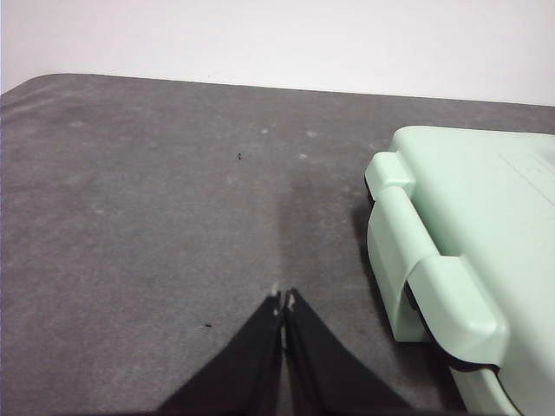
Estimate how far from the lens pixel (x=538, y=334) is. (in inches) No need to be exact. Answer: About 6 inches from the camera.
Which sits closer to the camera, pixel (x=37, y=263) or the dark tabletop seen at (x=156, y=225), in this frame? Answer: Pixel (x=37, y=263) is in front.
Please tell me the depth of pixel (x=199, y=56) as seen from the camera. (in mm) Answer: Looks like 648 millimetres.
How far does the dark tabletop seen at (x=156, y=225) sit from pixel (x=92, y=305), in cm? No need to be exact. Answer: Approximately 9 centimetres.
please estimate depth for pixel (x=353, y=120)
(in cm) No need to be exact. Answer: 58 centimetres, roughly.
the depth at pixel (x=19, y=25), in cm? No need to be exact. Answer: 60 centimetres from the camera.
